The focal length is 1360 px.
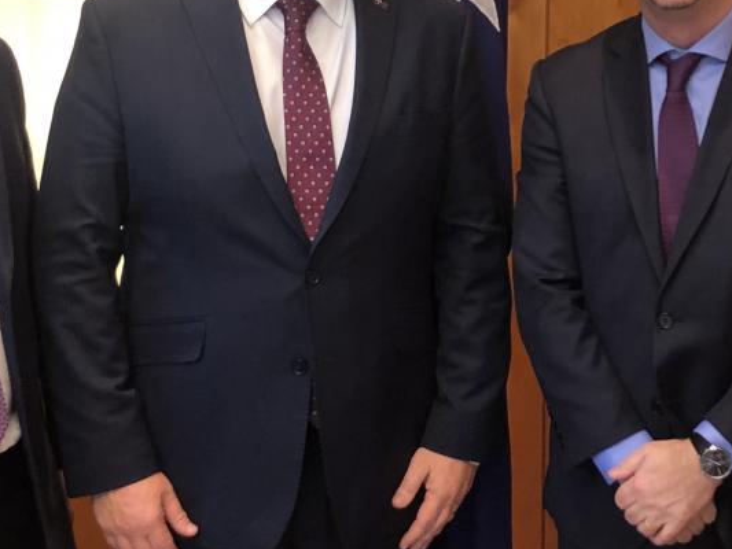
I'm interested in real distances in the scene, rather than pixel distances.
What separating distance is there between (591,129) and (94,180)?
0.68 meters

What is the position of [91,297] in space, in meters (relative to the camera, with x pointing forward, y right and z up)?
(1.78, -0.35, -0.03)

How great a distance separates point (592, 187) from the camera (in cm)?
187

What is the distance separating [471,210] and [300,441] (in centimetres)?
41

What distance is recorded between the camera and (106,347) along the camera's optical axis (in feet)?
5.85

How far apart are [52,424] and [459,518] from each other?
642mm

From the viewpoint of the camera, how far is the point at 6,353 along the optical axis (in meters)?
1.74

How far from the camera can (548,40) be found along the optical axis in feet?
9.66

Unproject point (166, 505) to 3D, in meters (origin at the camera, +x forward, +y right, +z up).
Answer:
(1.80, -0.26, -0.30)

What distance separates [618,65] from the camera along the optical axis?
1914 millimetres

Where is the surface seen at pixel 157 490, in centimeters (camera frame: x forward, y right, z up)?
(179, -27, -28)

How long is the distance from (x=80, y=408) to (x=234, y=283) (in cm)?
25

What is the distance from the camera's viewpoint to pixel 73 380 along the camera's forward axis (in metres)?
1.77

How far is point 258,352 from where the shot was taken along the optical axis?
70.4 inches

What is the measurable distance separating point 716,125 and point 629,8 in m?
0.93

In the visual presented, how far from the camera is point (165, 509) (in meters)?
1.80

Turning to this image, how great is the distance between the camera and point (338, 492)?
183 cm

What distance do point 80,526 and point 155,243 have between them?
93cm
